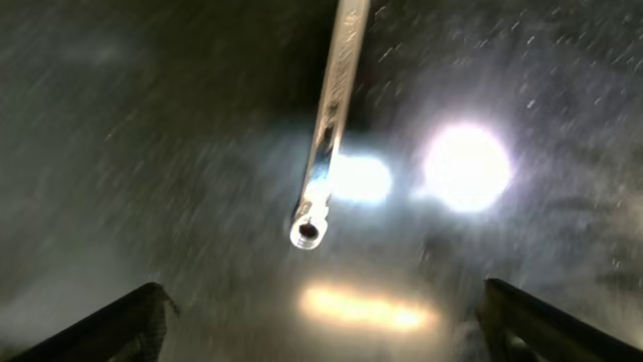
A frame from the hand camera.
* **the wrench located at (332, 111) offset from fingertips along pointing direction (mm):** 85
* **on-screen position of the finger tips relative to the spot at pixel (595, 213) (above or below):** below
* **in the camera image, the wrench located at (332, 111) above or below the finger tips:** above
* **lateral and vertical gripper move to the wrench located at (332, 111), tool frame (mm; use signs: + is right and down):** (3, -35)
